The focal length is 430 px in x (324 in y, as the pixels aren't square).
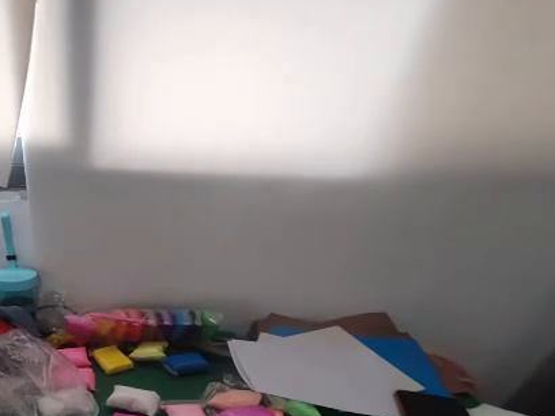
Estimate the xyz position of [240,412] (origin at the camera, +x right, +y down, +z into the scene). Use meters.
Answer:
(-0.025, 0.331, 0.515)

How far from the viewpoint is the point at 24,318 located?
527mm

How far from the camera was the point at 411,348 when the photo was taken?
78.9cm

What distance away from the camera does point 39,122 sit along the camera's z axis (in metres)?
0.577

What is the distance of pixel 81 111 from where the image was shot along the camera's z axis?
590 millimetres

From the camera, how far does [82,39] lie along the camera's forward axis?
57.6cm

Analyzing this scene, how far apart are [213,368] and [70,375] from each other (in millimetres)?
229

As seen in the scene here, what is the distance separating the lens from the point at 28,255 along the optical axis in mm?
628

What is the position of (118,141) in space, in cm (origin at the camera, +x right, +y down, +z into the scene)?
(-20.4, -12.5, 61.0)

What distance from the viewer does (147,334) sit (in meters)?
0.649

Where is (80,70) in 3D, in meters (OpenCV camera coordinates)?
(-0.239, -0.232, 0.580)

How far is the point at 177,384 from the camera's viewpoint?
0.556 metres

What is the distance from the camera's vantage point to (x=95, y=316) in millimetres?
602
